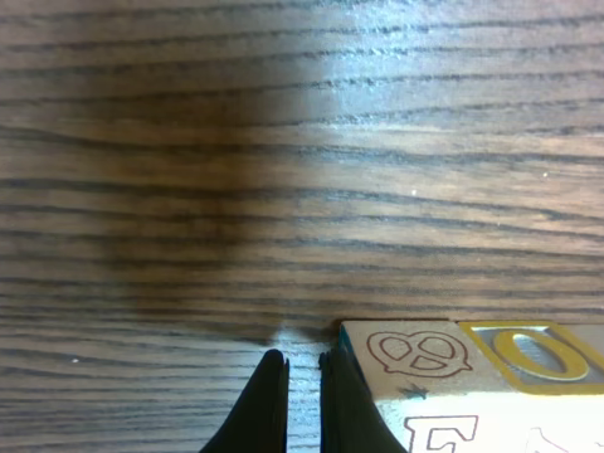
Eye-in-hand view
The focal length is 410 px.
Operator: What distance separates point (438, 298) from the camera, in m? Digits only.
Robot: 0.106
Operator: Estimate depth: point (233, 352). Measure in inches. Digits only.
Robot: 4.1
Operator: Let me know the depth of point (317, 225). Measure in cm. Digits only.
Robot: 9.7
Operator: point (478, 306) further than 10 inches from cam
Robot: no
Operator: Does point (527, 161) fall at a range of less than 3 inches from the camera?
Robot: no
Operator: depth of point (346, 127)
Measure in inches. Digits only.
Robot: 3.6
